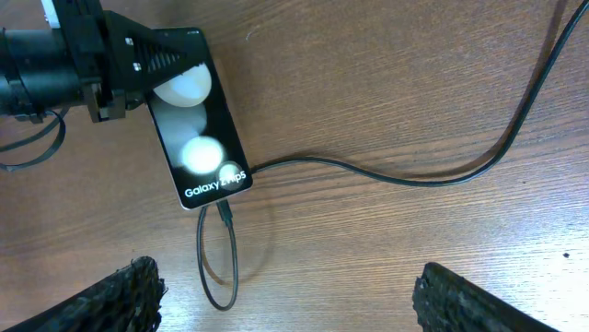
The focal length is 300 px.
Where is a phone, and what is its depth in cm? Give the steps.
Pixel: (201, 144)
Edge pixels: (155, 126), (226, 102)
Size in pixels = √((226 - 155)² + (126 - 102)²) = 75 px
True size ≈ 6.6 cm
Distance = focal length · true size / size in pixels = 300 · 6.6 / 75 = 26.4 cm
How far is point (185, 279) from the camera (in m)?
0.347
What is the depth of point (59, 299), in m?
0.430
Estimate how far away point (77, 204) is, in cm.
39.7
